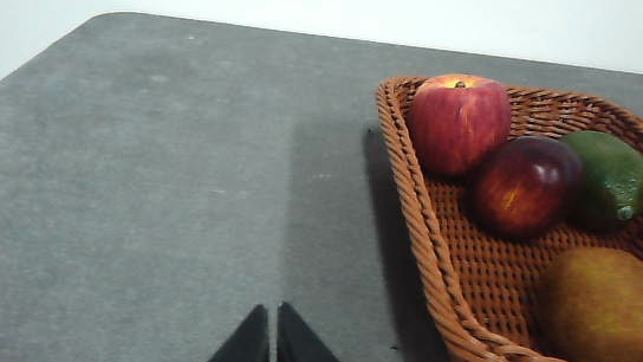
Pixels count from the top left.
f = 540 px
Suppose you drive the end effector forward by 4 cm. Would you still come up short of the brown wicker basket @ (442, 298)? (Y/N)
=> Y
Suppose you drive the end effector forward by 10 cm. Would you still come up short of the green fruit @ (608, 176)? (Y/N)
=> Y
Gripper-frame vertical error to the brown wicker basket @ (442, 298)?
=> down by 4.3 cm
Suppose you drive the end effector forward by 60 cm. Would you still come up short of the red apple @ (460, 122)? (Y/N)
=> N
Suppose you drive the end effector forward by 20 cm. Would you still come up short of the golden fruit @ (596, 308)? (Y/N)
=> N
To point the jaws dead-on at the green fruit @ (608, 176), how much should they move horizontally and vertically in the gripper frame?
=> right by 20.4 cm / down by 3.7 cm
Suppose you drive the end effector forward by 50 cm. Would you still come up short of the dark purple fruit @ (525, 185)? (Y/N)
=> N
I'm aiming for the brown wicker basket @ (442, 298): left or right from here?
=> right
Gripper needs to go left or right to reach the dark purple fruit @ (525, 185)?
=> right
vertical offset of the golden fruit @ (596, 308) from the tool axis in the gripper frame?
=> down by 6.3 cm
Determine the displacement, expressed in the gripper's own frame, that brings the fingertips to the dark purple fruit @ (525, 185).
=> right by 14.5 cm / down by 3.5 cm / forward by 18.9 cm
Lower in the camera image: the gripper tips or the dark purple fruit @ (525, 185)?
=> the gripper tips
